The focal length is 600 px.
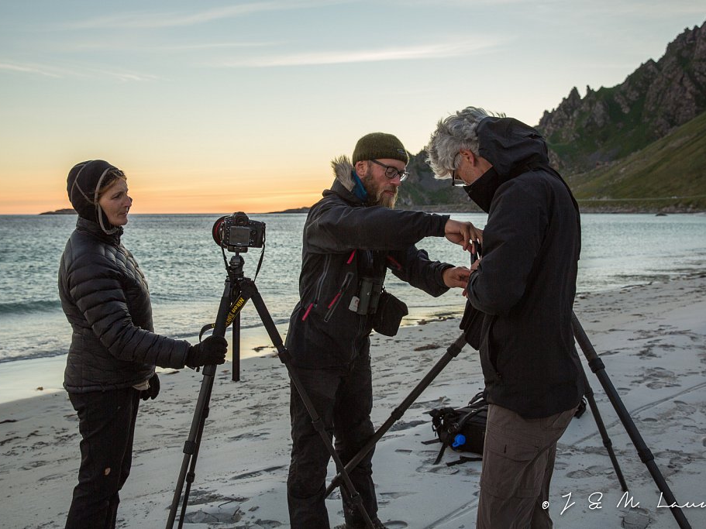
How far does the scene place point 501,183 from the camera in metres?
2.54

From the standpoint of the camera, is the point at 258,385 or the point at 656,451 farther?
the point at 258,385

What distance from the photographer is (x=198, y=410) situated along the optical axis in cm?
313

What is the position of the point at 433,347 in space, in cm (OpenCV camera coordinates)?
(150, 154, 1121)

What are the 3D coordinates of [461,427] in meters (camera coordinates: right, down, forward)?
(0.85, 1.28, 4.72)

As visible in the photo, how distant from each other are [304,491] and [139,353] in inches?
45.3

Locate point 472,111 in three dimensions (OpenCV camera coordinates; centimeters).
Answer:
(53, -67, 265)

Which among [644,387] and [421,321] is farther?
[421,321]

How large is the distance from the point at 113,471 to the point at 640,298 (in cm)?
1585

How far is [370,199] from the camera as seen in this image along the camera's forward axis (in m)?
3.48

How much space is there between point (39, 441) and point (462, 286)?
5688mm

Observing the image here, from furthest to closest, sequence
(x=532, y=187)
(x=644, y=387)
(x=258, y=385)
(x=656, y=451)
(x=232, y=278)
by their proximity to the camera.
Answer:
1. (x=258, y=385)
2. (x=644, y=387)
3. (x=656, y=451)
4. (x=232, y=278)
5. (x=532, y=187)

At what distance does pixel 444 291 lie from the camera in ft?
12.2

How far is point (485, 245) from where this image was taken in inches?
94.0

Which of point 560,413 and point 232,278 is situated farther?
point 232,278

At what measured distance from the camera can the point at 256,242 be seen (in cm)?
317

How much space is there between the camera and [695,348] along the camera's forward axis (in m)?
7.41

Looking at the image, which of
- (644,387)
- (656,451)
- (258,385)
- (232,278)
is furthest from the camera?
(258,385)

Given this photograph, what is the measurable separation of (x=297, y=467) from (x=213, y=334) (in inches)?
33.9

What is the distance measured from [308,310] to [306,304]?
38mm

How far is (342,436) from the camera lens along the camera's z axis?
3691 mm

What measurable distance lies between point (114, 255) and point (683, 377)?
18.4 feet

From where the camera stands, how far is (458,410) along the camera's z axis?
198 inches
